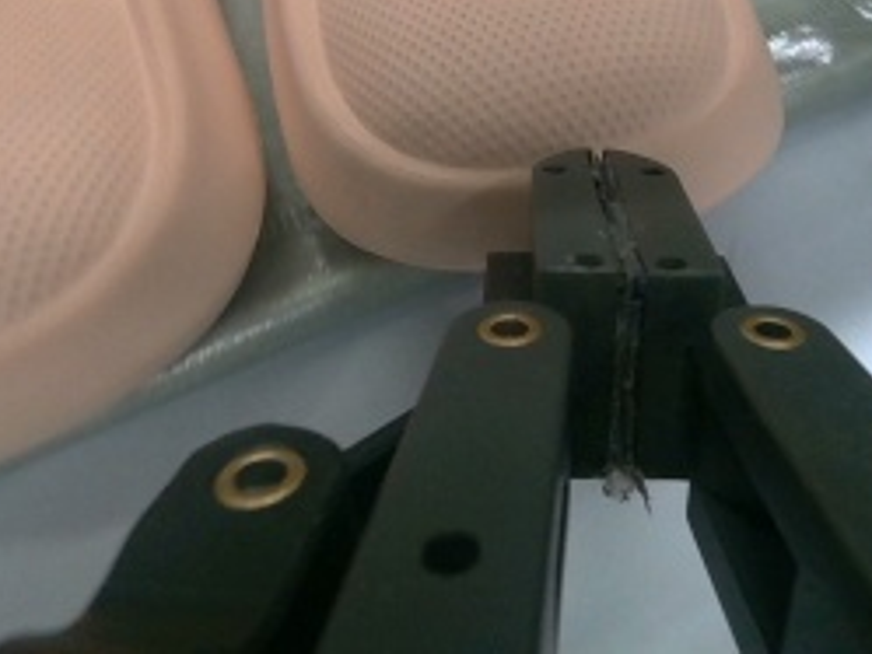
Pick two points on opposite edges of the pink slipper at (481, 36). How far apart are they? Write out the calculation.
True span ~ 8.6 cm
Edge pixels: (269, 46), (759, 25)
Span in the image = sqrt((759 - 269)**2 + (46 - 25)**2) = 490 px
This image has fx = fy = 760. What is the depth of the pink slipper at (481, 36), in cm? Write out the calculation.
Depth = focal length * true span / span in the image = 760 * 8.6 / 490 = 13.3 cm
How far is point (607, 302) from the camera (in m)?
0.082
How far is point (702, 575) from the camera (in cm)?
11.5
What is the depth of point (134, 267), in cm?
10.7
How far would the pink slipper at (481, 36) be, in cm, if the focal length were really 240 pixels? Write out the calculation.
Depth = focal length * true span / span in the image = 240 * 8.6 / 490 = 4.2 cm
